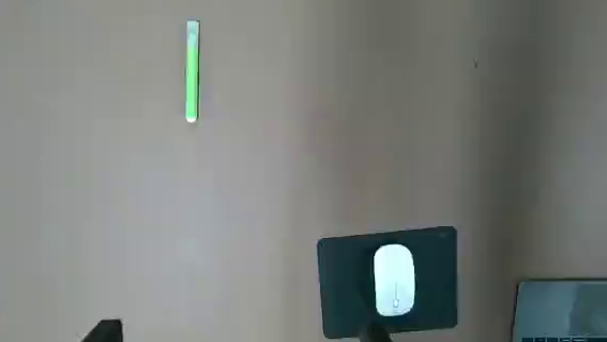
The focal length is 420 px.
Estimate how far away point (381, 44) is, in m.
0.564
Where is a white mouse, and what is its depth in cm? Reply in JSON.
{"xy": [394, 262], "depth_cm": 60.0}
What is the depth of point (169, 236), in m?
0.613
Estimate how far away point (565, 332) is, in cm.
64.0
